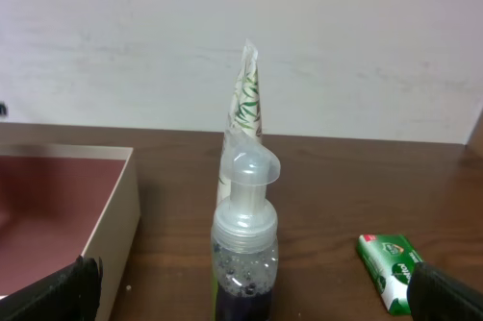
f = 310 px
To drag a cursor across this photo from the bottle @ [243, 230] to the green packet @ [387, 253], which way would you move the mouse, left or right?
right
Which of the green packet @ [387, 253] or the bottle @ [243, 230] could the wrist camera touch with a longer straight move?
the green packet
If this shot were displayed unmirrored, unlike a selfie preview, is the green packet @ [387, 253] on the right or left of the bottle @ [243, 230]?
right
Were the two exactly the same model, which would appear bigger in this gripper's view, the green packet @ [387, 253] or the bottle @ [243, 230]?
the bottle
